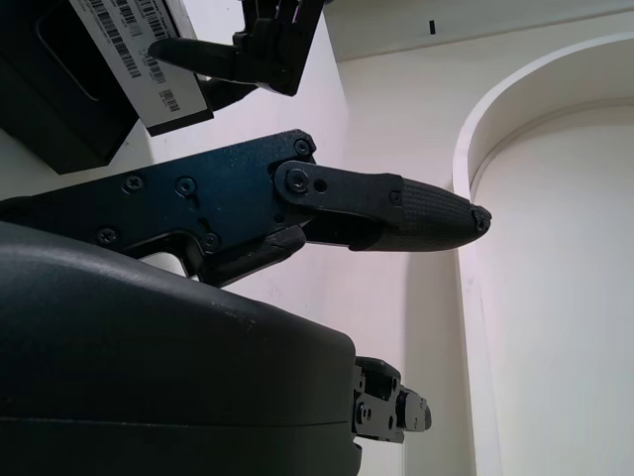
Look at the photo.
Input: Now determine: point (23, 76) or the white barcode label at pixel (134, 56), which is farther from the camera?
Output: the white barcode label at pixel (134, 56)
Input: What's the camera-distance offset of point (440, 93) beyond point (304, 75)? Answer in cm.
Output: approximately 72.2 centimeters
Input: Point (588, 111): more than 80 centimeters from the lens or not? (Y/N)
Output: Y
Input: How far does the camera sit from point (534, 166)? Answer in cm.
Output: approximately 103.3 centimeters
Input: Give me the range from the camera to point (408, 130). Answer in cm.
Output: approximately 128.9 centimeters
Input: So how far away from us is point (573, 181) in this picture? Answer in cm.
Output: approximately 97.5 centimeters
